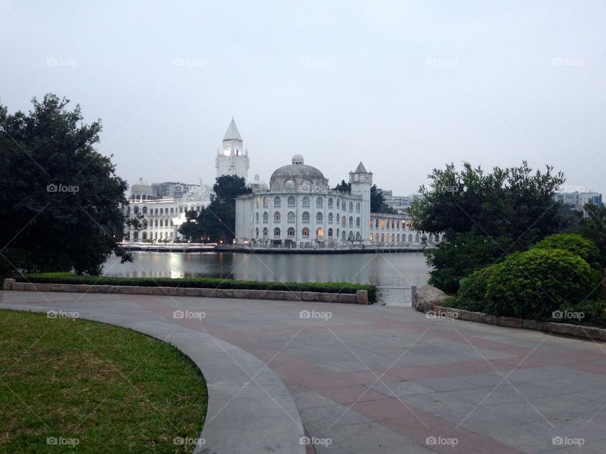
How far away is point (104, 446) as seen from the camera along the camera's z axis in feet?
14.4

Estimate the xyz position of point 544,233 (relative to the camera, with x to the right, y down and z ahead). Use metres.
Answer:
(9.63, 0.25, 21.24)

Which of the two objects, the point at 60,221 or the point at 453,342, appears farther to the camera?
the point at 60,221

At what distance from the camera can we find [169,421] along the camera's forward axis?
500cm

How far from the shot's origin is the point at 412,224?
76.4ft

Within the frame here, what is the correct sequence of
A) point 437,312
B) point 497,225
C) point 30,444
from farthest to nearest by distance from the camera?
point 497,225
point 437,312
point 30,444

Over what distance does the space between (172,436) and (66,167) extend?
72.3 ft

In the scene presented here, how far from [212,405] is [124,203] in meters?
23.3

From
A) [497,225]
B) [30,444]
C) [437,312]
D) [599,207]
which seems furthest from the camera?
[497,225]

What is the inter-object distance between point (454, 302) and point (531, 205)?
9205 mm

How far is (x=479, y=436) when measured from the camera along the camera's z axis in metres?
4.96

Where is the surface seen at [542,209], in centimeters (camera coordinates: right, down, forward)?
(939, -69, 2087)

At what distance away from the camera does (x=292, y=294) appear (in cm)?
1648

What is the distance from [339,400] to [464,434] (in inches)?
59.6

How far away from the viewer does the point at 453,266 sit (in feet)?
60.7

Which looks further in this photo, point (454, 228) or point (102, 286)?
point (454, 228)

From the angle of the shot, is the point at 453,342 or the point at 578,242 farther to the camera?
the point at 578,242

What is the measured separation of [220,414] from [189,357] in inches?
109

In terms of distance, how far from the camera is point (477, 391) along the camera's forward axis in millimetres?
6487

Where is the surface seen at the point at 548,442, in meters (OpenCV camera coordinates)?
(2.23, 1.96, 4.83)

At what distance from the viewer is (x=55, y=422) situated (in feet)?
16.1

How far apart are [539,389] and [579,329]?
4509 millimetres

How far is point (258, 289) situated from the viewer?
1714 cm
